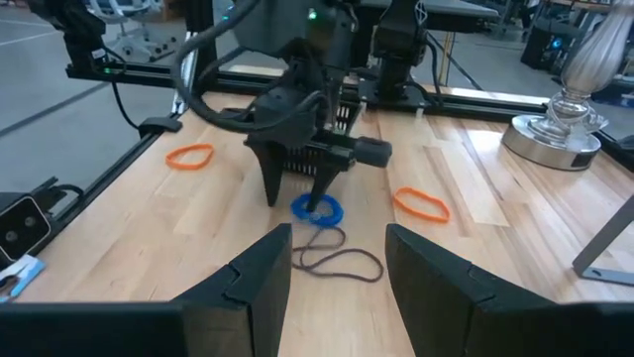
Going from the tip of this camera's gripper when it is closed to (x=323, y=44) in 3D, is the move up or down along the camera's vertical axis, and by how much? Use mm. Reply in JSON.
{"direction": "up", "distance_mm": 130}

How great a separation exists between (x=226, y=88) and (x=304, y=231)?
41.0 cm

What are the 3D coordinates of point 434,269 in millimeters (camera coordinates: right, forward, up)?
(28, 75, -21)

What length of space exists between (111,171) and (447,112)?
1.854 ft

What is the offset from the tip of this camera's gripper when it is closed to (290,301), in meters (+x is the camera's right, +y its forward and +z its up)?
(-0.030, 0.157, -0.082)

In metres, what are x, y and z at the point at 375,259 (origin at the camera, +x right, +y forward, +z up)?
(0.060, 0.311, -0.076)

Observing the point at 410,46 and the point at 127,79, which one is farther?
the point at 127,79

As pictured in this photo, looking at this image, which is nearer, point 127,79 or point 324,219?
point 324,219

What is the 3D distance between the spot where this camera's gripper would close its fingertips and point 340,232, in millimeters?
233

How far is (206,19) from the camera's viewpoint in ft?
1.88

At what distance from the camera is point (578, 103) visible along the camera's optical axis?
1.546 feet

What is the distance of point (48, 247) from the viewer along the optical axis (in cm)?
29.4

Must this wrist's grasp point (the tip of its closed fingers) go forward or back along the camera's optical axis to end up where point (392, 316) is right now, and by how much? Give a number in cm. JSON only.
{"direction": "forward", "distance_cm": 15.3}

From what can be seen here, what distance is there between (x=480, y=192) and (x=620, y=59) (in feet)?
0.88

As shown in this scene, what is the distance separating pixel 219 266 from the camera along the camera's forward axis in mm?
291

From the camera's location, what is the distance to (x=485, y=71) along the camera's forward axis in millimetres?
3395

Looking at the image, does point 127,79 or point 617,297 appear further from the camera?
point 127,79

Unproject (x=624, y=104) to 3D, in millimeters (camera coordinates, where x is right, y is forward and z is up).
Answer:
(3089, 3173, 758)

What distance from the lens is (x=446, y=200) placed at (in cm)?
39.7

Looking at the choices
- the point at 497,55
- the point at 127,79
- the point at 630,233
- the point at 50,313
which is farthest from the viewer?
the point at 497,55

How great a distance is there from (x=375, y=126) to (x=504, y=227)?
266 mm

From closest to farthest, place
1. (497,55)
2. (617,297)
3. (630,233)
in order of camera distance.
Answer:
(617,297)
(630,233)
(497,55)

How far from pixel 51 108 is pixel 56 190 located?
2.44 metres

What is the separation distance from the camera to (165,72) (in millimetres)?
650

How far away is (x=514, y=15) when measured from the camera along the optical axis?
4.43 metres

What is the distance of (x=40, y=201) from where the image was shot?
0.956 feet

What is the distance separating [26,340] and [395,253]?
0.277 ft
